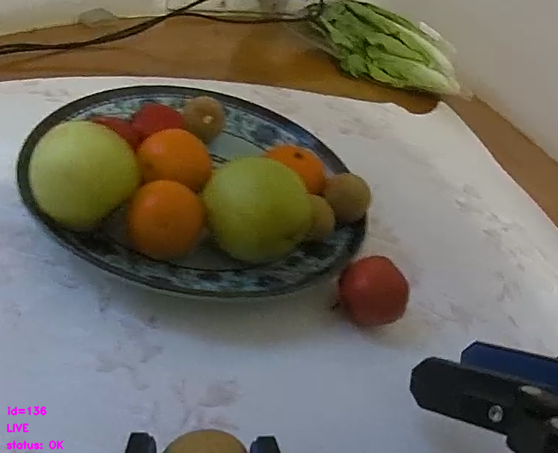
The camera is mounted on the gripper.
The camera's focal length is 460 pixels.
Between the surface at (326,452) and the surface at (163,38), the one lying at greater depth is the surface at (163,38).
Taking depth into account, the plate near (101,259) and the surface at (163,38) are 34.6 cm apart.
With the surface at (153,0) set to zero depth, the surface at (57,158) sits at -32.5 cm.
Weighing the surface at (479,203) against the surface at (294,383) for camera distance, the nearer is the surface at (294,383).
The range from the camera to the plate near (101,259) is 16.3 cm.
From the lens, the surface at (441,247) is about 27.4 cm away.
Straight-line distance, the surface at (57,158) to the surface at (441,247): 22.2 cm.
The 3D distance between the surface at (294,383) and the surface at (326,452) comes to 3.0 cm.
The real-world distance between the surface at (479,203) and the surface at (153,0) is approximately 41.2 cm.
